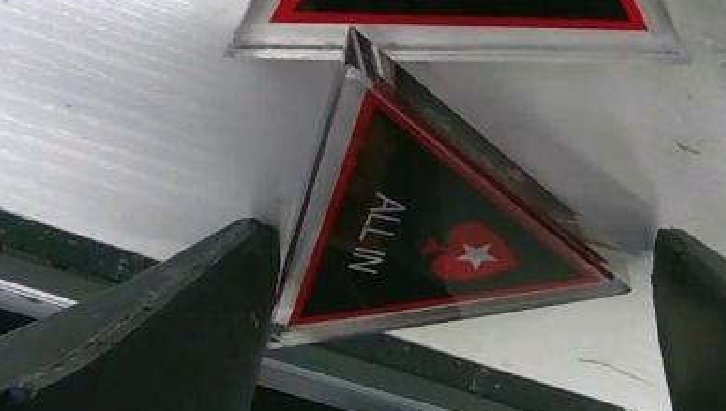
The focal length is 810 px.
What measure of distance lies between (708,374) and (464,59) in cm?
5.9

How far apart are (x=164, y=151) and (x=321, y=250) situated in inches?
1.28

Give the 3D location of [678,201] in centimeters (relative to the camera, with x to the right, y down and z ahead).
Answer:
(5.8, -0.1, 14.3)

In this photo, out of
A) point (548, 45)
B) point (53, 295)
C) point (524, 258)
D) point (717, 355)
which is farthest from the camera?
point (53, 295)

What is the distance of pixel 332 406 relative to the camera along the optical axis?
0.626 feet

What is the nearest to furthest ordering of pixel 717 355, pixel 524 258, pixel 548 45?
1. pixel 717 355
2. pixel 548 45
3. pixel 524 258

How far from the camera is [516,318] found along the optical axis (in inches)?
6.45

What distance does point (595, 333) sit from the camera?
164 mm

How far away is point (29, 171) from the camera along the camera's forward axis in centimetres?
15.4

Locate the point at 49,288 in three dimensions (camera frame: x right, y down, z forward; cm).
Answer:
(-6.2, 1.6, 17.6)

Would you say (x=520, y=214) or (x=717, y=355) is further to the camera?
(x=520, y=214)

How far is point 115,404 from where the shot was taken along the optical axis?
9.3 cm

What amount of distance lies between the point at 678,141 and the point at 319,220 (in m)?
0.064

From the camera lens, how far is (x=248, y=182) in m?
0.150

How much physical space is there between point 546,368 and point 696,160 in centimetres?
5.8

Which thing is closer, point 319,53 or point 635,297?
point 319,53

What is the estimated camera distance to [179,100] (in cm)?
14.1

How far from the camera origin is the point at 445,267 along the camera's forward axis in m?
0.146

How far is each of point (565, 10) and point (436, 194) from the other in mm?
38

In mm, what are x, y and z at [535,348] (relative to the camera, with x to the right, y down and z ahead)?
(36, 30, 168)

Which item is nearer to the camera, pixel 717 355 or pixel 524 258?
pixel 717 355

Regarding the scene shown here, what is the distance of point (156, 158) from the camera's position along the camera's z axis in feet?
0.489
